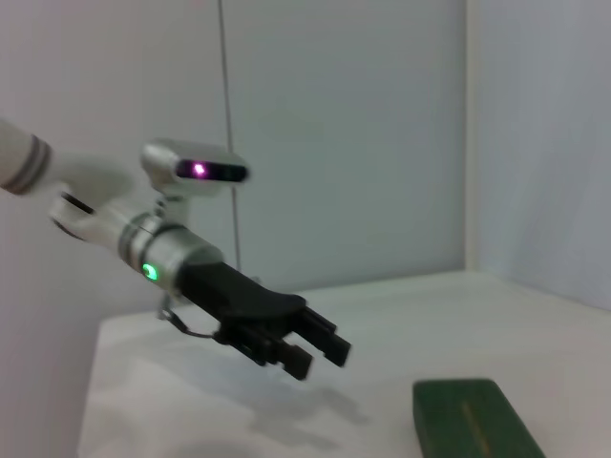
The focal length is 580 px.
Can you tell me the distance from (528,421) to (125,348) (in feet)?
1.491

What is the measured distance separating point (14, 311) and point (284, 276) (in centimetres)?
38.6

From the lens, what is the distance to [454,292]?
0.878 m

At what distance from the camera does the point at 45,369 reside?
82.1cm

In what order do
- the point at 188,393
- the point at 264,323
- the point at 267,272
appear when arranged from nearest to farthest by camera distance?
1. the point at 264,323
2. the point at 188,393
3. the point at 267,272

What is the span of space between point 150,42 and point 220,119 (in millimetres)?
139

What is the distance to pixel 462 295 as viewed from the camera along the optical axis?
863mm

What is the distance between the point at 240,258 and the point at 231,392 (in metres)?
0.360

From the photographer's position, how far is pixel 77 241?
2.663ft

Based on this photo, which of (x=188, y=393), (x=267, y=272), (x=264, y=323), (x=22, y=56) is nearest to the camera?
(x=264, y=323)

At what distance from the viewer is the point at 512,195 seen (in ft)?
2.990

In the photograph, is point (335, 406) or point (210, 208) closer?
point (335, 406)

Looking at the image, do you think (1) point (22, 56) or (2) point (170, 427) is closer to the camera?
(2) point (170, 427)

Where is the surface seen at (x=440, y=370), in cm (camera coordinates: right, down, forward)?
(13.1, 14.3, 59.3)

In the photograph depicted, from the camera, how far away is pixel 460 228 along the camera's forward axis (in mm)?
1030

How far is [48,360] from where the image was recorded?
0.820m

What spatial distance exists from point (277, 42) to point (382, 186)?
0.285 meters

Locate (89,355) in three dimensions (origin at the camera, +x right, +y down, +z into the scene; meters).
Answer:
(-0.320, 0.179, 0.837)

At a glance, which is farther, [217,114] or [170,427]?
[217,114]

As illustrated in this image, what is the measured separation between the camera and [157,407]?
1.748 ft

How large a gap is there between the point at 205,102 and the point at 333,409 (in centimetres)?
50.7

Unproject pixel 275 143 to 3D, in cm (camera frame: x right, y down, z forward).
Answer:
(-5.6, -13.4, 88.8)

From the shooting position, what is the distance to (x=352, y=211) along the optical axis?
37.52 inches
